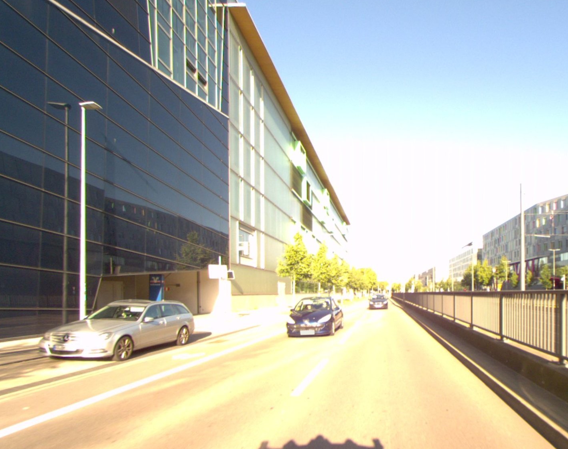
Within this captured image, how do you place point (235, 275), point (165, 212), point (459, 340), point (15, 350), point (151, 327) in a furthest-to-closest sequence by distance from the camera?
point (235, 275) > point (165, 212) > point (15, 350) > point (151, 327) > point (459, 340)

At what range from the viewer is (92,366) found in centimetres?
1016

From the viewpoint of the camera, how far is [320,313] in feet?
44.3

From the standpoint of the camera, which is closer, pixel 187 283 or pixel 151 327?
pixel 151 327

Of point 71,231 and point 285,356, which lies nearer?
point 285,356

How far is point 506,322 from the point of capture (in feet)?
19.6

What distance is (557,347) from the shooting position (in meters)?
3.95

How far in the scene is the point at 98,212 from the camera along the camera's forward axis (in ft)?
58.0

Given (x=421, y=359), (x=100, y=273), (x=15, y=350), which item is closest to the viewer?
(x=421, y=359)

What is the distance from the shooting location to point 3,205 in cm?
1415

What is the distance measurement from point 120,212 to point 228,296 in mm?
12020

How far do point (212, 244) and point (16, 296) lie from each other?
13613 millimetres

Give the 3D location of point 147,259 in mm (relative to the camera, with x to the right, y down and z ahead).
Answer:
(-6301, 1928, 20243)

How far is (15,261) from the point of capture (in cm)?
1416

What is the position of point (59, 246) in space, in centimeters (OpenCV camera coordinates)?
(-761, 103, 1565)

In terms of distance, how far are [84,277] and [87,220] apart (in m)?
2.36

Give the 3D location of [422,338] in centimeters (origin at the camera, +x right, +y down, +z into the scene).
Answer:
(472, 384, 1142)

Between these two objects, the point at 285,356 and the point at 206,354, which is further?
the point at 206,354

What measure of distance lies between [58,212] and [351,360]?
1236cm

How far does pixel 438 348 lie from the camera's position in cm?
923

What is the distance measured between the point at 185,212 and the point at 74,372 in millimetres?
15050

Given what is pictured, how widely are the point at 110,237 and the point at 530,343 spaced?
17.1 metres

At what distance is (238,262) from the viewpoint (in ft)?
101
